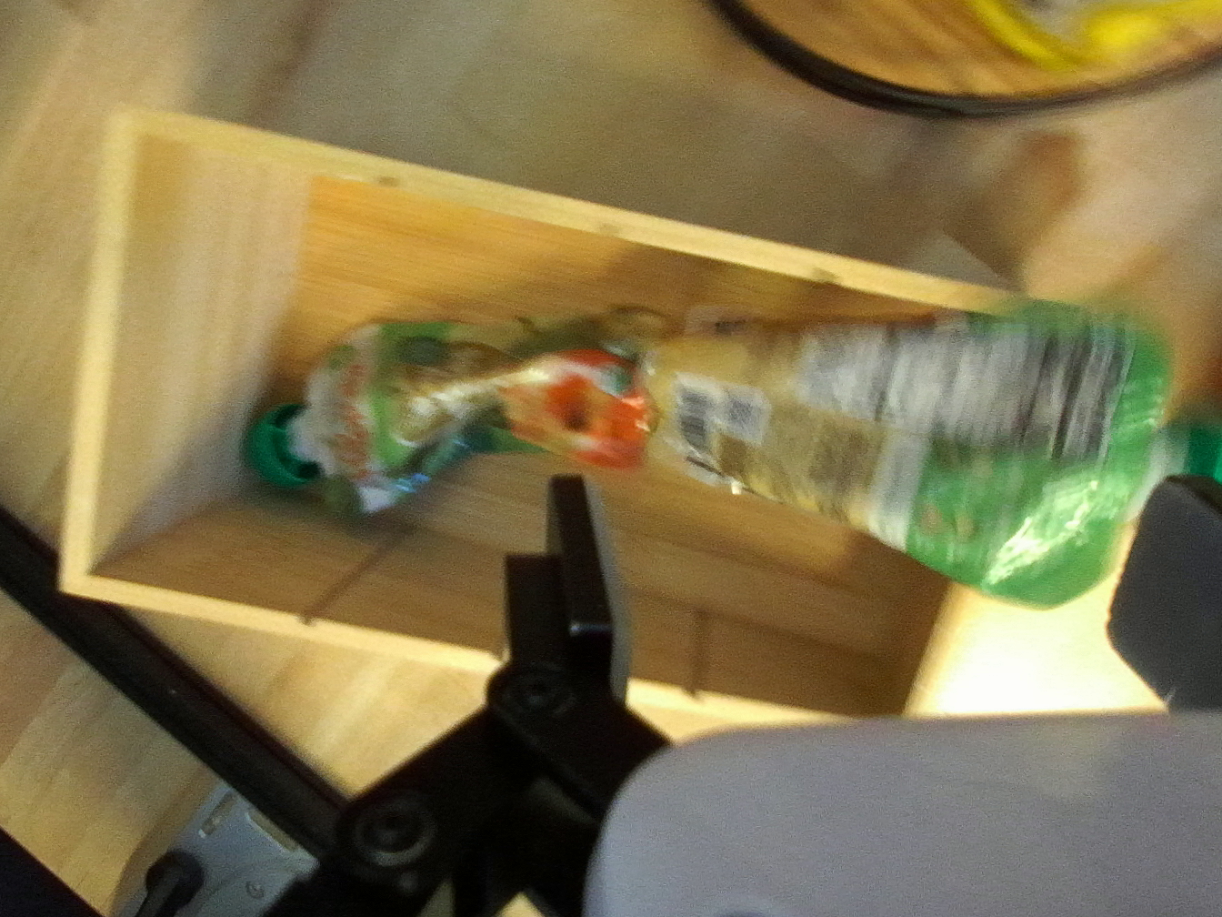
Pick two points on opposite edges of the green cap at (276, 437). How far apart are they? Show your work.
Physical span ≈ 3.1 cm
Edge pixels: (270, 410), (289, 488)
Span in pixels = √((289 − 270)² + (488 − 410)²) = 80 px
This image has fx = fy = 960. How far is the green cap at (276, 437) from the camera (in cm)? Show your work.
Distance from the camera = focal length × physical span / span in pixels = 960 × 3.1 / 80 = 37.2 cm
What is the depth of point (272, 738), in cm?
44.3
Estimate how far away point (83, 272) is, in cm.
41.3
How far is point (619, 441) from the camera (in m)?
0.315
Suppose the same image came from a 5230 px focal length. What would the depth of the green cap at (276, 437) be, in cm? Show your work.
Distance from the camera = focal length × physical span / span in pixels = 5230 × 3.1 / 80 = 202.7 cm
